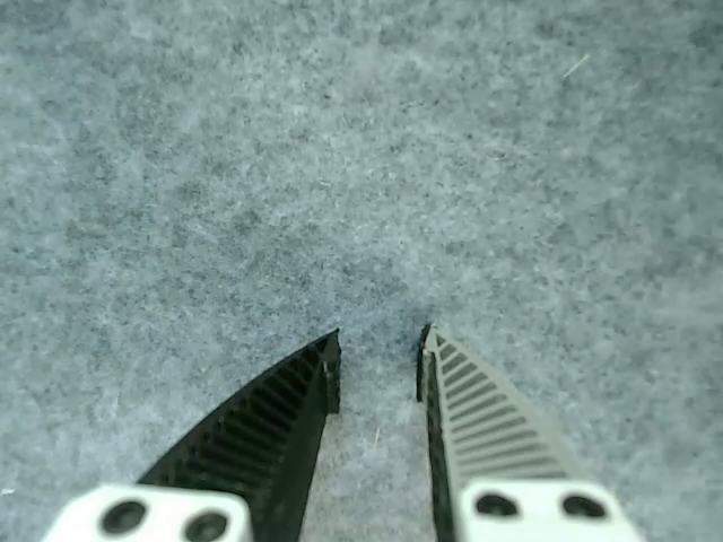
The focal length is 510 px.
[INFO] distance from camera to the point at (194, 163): 0.123 m
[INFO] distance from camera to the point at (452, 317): 0.122 m
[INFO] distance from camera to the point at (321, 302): 0.124 m
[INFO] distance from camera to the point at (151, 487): 0.077 m
